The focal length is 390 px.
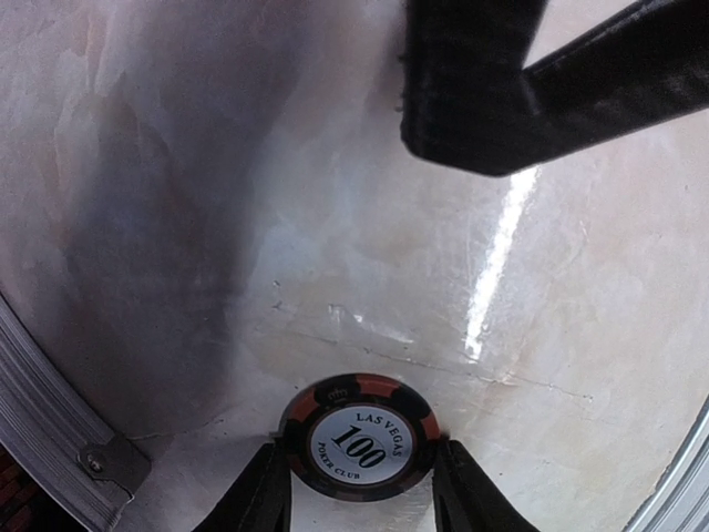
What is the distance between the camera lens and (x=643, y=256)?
0.277ft

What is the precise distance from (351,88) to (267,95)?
1.8 centimetres

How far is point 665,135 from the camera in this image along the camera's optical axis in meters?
0.078

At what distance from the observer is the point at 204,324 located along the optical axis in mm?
89

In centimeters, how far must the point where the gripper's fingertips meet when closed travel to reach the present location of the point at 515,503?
5.4

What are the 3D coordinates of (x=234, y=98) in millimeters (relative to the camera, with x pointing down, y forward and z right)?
(-38, 79, -27)

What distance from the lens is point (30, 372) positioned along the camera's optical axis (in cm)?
8.2

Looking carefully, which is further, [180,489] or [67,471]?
[180,489]

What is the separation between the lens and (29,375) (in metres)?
0.081

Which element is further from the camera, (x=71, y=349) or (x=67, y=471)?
(x=71, y=349)

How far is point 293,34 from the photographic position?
76 mm

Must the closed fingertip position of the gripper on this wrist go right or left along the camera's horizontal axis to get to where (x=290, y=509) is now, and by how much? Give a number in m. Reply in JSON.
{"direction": "left", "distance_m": 0.020}

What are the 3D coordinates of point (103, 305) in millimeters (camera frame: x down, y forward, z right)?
(10, 89, -67)

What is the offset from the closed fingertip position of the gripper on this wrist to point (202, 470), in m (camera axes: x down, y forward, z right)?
(0.009, 0.004, -0.046)

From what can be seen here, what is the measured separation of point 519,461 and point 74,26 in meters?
0.176

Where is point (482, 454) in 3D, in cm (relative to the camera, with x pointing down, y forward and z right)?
(5.2, 9.6, 3.5)

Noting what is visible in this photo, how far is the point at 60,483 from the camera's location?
0.067m

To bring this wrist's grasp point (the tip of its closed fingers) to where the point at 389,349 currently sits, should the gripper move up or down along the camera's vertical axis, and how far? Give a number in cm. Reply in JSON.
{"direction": "up", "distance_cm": 3.1}

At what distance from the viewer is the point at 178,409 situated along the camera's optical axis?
94 millimetres

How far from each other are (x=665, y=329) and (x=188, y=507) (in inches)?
6.16

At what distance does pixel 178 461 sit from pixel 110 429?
23 mm

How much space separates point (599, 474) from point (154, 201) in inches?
6.03

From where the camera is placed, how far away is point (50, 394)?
0.276 ft

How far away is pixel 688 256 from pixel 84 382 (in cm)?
18.1
